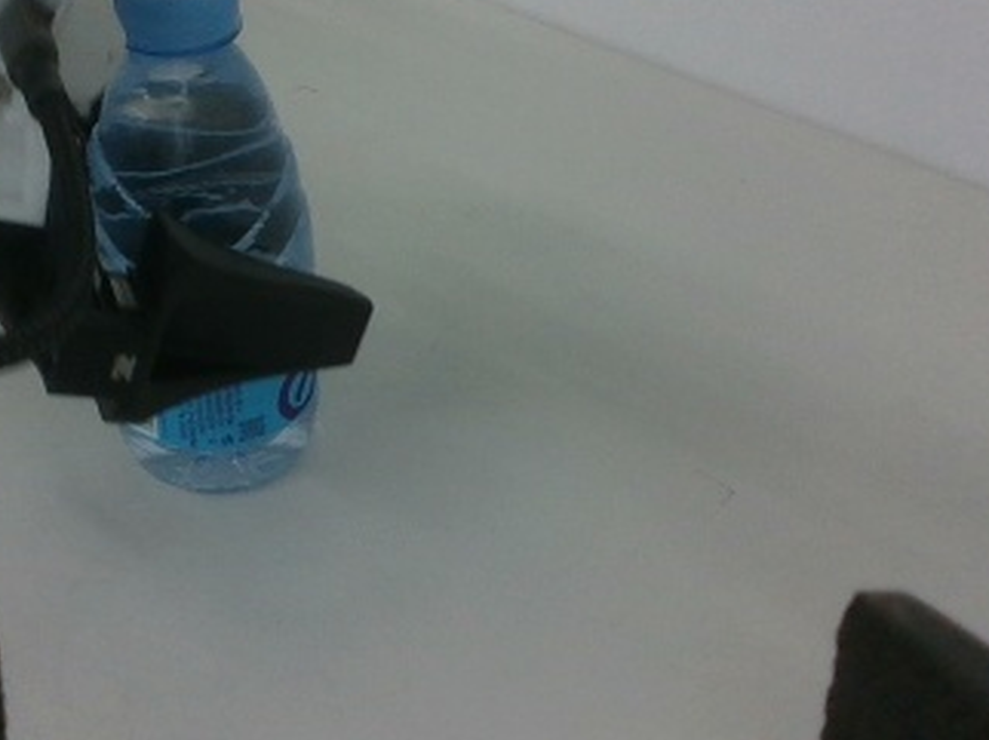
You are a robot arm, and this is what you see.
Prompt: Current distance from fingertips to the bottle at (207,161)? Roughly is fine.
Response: 10 inches away.

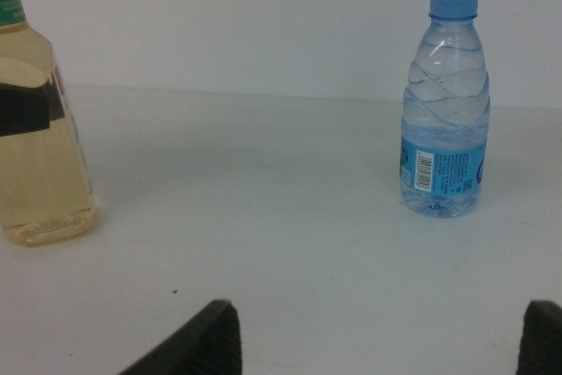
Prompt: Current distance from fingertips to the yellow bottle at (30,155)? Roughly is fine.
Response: 13 inches away.

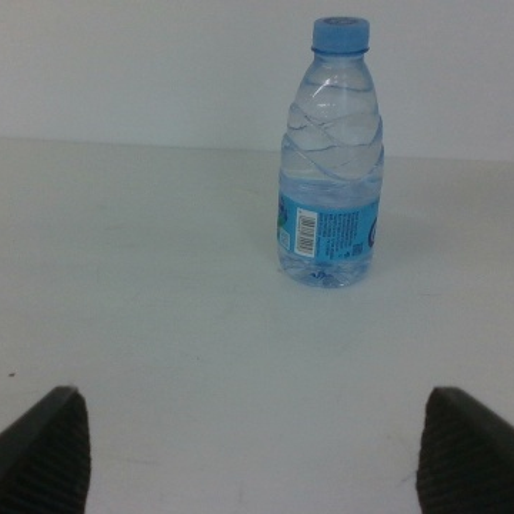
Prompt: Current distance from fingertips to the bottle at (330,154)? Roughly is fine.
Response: 11 inches away.

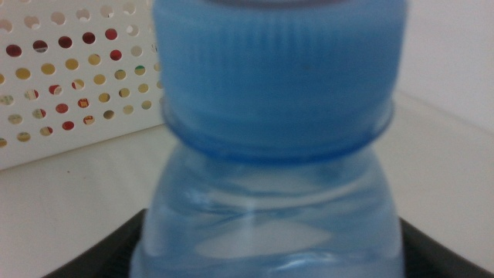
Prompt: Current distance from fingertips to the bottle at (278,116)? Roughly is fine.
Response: 9 inches away.

